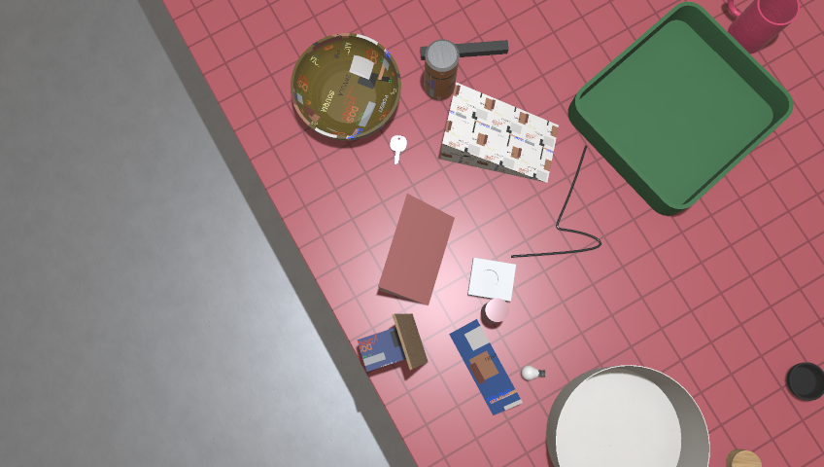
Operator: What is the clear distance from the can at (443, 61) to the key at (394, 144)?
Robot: 3.3 inches
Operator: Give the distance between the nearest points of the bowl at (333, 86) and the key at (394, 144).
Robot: 1.3 inches
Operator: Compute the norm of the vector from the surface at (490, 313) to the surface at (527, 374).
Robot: 4.8 inches
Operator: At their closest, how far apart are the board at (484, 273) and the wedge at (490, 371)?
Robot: 1.5 inches
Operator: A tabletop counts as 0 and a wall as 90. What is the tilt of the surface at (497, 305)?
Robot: 0°
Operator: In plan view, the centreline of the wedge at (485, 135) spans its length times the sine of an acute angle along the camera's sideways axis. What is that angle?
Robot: 77°
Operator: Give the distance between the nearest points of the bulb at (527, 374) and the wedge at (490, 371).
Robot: 0.9 inches
